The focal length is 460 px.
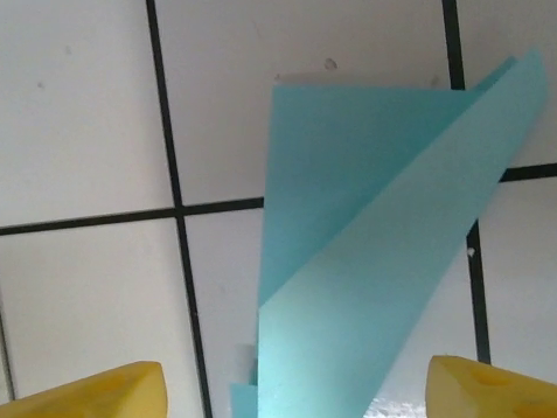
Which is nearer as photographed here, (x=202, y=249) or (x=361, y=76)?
(x=361, y=76)

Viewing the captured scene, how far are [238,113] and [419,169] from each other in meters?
0.064

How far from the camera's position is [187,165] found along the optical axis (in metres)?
0.168

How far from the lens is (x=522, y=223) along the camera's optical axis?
0.134 metres

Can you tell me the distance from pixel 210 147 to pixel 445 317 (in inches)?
3.81

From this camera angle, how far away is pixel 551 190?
5.16 inches

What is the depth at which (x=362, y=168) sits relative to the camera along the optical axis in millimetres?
147

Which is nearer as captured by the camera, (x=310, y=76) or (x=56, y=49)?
(x=310, y=76)

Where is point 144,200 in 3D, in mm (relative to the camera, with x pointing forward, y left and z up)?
(175, 51, 3)

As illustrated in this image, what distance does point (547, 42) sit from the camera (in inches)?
5.04

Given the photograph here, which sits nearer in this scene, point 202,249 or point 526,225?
point 526,225

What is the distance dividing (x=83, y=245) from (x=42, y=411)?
0.123 m

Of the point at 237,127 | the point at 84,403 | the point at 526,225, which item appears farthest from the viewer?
the point at 237,127

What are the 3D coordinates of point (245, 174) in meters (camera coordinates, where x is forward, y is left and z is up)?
(0.161, 0.011, 0.012)

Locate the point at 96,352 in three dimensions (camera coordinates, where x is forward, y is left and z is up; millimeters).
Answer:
(190, 75, -59)

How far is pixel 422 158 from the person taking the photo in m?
0.134

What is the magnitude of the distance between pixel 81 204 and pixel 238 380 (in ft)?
0.304

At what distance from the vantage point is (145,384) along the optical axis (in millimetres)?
83

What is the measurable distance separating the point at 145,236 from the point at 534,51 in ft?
0.469

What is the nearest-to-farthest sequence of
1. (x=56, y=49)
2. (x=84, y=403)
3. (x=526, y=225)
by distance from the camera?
(x=84, y=403) < (x=526, y=225) < (x=56, y=49)

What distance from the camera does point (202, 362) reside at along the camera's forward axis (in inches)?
6.84

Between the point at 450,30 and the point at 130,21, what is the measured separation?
0.112 metres

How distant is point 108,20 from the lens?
173mm
